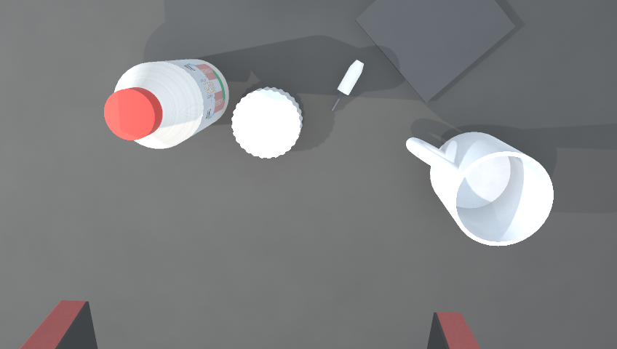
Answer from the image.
The vector from the spot at (289, 179) to the tile seen at (434, 37) has a length of 17.0 centimeters.
The cap seen at (267, 122) lies at roughly 38.1 centimeters from the camera.
Between the plug seen at (348, 81) and the bottle seen at (166, 102), the lens is nearest to the bottle.
The estimated depth of the spot at (570, 12) from the camera is 36.9 centimeters.
Between the spot at (251, 266) and the tile seen at (434, 37), the lens is nearest to the tile seen at (434, 37).
The camera sees the mug seen at (490, 189) at a depth of 40.6 centimeters.
The depth at the spot at (348, 32) is 38.2 centimeters.
